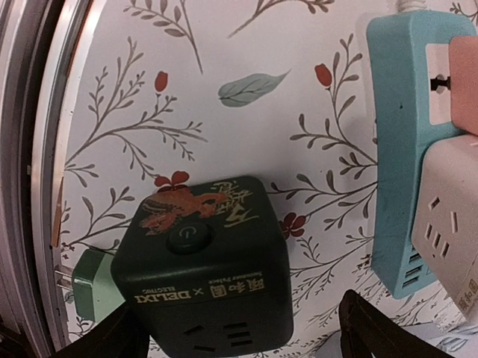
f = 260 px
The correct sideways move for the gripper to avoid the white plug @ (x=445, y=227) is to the left.
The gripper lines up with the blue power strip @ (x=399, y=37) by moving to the right.
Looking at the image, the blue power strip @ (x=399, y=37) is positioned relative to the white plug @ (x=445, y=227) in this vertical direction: up.
